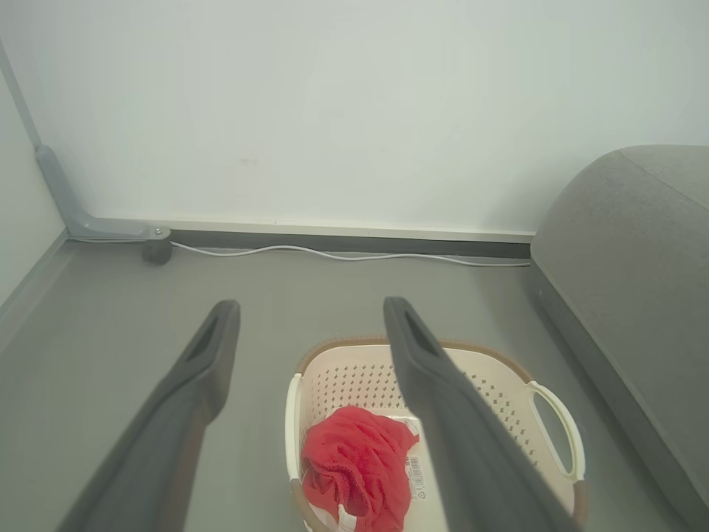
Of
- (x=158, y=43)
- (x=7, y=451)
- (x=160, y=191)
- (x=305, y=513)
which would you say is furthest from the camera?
(x=160, y=191)

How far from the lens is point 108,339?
1.990 feet

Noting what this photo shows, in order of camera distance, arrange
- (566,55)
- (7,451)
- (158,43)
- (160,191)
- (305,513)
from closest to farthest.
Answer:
1. (305,513)
2. (7,451)
3. (158,43)
4. (566,55)
5. (160,191)

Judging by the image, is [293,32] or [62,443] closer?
[62,443]

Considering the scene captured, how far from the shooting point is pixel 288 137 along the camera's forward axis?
2.299ft

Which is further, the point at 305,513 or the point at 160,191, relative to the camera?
the point at 160,191

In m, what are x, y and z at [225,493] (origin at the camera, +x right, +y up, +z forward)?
(-0.169, -0.303, 0.446)

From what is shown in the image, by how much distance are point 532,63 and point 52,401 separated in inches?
38.49

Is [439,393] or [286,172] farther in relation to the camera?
[286,172]

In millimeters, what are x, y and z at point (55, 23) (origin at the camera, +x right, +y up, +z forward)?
(-481, 396, 528)

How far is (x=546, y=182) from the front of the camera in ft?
2.704

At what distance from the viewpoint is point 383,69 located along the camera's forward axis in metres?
0.640

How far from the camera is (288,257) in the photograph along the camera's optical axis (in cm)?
84.1

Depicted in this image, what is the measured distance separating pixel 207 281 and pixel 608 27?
2.830 feet

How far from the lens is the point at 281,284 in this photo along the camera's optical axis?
0.766 m

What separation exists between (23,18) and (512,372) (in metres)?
0.913

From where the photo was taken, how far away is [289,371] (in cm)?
60.2

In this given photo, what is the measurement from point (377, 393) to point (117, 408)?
404 millimetres

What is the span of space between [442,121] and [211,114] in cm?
43.6

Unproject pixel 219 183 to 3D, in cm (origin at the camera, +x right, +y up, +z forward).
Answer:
(-28.4, 17.6, 75.0)

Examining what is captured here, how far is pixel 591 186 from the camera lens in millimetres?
626

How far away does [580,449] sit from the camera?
0.376 m

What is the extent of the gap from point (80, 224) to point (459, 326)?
32.20 inches
